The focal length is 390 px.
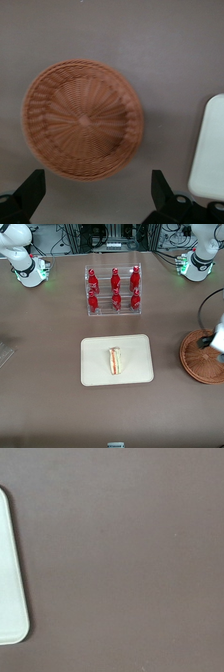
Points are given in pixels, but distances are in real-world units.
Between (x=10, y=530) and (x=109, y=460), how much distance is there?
19.3 centimetres

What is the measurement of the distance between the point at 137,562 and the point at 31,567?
0.172 m

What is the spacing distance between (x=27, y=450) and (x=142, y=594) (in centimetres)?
28.0

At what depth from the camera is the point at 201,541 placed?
0.575m

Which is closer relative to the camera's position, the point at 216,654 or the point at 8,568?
the point at 216,654

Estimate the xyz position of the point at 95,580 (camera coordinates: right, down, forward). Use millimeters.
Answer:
(-26, 33, 623)

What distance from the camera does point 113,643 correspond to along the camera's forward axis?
0.632 metres

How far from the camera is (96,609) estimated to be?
2.065 ft

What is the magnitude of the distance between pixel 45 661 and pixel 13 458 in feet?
1.080

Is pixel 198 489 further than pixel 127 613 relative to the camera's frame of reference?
No

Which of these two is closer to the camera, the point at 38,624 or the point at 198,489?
the point at 198,489

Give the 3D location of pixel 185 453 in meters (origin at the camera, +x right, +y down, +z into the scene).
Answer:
(0.108, -0.158, 0.560)

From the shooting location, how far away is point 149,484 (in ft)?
1.905

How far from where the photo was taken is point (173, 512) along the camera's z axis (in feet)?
1.897

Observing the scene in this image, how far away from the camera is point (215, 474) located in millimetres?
554

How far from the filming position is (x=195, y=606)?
1.940 ft

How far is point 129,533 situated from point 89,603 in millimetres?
133

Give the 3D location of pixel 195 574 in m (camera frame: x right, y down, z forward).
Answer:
(0.129, 0.022, 0.584)

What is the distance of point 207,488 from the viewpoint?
22.03 inches

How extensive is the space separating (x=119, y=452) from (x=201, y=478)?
5.06 inches

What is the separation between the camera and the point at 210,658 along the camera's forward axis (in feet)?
1.962
